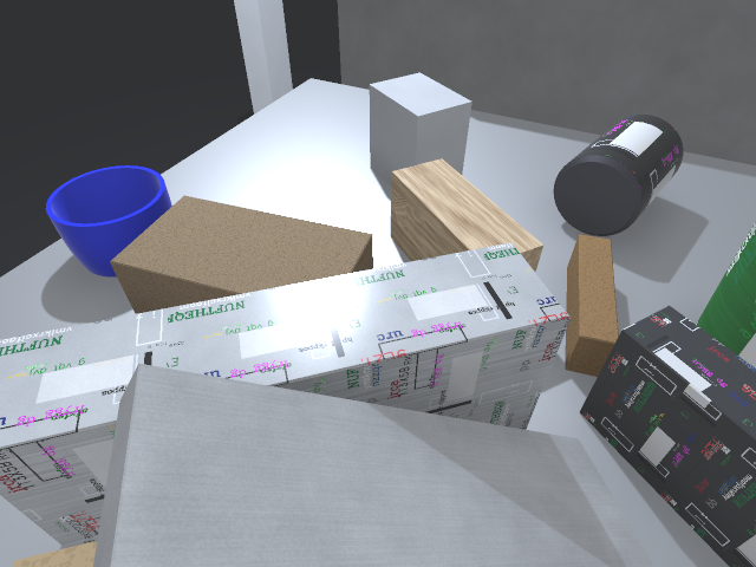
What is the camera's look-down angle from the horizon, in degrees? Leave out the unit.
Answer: 43
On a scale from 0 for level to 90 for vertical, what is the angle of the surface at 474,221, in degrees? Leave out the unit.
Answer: 0
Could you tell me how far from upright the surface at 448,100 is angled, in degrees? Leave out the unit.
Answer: 89
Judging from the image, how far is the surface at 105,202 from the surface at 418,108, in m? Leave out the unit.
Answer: 0.29
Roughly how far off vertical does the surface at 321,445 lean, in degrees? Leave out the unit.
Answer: 56
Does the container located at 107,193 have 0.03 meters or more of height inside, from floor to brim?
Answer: yes
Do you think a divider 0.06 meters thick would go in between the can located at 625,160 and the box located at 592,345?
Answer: no
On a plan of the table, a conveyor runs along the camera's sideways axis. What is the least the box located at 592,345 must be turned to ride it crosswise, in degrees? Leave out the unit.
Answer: 16
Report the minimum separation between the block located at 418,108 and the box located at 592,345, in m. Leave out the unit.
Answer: 0.14
